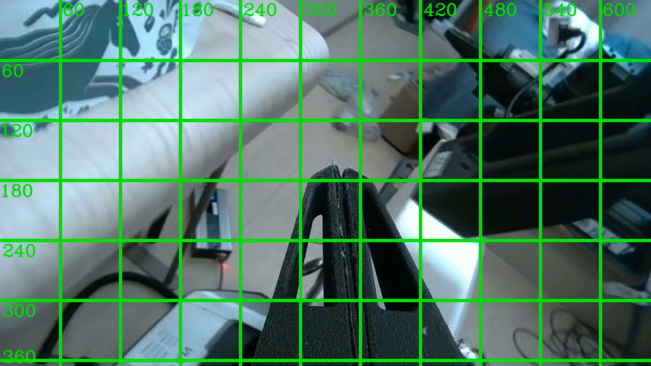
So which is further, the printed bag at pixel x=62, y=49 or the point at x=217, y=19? the point at x=217, y=19
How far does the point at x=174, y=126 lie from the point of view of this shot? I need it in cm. 31.8 cm
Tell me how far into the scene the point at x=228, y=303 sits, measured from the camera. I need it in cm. 79.8 cm
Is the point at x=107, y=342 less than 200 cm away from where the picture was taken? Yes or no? yes
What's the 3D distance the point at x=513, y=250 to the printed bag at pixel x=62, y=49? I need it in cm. 178.3 cm
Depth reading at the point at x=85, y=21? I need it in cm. 23.4 cm
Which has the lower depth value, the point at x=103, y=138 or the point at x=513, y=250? the point at x=103, y=138
